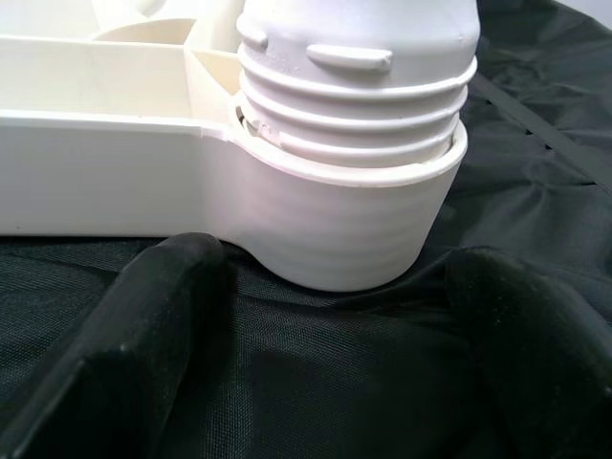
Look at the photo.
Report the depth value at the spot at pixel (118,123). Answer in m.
0.077
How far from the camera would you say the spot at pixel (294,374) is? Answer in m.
0.084
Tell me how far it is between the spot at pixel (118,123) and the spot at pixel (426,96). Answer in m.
0.059
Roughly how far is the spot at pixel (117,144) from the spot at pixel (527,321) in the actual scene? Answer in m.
0.087
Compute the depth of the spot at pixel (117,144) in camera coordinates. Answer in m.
0.082
